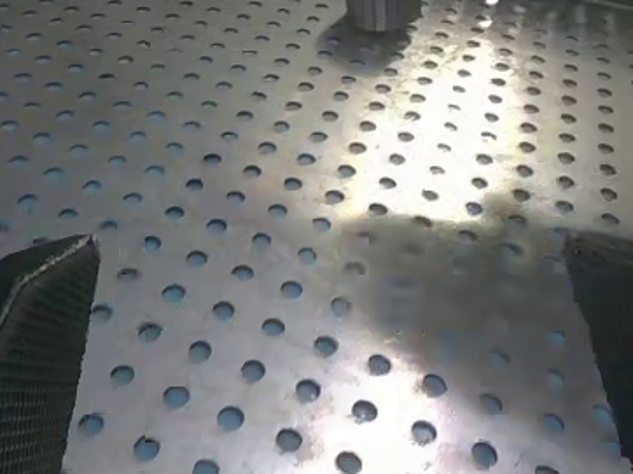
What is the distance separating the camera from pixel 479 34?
33.4 cm

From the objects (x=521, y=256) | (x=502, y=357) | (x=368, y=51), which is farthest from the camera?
(x=368, y=51)

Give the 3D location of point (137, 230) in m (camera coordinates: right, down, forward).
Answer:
(-0.056, -0.002, 0.213)

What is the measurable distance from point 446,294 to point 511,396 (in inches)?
1.40

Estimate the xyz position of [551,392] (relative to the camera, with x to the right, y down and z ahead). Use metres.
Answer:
(0.061, 0.041, 0.188)

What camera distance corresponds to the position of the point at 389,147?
10.19 inches

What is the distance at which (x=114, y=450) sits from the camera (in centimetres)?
16.1

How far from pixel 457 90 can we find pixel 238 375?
0.174 m

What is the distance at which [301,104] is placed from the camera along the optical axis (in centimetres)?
27.4

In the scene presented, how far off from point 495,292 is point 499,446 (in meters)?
0.051

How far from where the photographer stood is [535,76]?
1.027 ft

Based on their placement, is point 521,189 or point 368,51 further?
point 368,51

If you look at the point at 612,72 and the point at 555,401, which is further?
the point at 612,72

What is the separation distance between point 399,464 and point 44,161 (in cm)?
15.1

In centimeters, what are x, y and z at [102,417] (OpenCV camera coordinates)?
(-5.2, 4.4, 16.6)

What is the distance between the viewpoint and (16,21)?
11.44 inches

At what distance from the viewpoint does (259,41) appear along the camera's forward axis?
12.10 inches

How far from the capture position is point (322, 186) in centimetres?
23.8

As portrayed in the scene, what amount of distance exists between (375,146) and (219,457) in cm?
13.6

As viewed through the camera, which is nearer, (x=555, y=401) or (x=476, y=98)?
(x=555, y=401)

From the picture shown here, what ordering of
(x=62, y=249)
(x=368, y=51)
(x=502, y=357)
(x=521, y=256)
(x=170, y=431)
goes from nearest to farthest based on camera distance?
1. (x=62, y=249)
2. (x=170, y=431)
3. (x=502, y=357)
4. (x=521, y=256)
5. (x=368, y=51)

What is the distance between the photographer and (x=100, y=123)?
250 millimetres

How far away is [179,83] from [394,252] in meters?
0.117
